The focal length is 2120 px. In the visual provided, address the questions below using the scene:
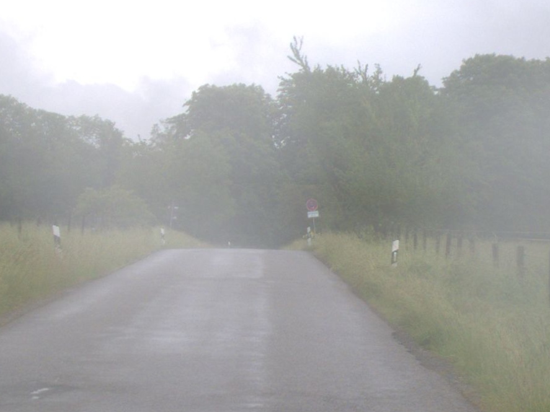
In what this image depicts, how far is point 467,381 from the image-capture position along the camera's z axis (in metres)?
19.8

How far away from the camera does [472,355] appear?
2327cm

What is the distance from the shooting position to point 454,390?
18.6 metres

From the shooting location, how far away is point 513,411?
56.6ft

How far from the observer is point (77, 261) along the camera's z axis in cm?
3853

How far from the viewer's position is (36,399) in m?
16.5

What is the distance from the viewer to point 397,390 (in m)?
18.2

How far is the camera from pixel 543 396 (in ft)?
53.3

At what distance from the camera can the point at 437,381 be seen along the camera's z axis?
1925cm
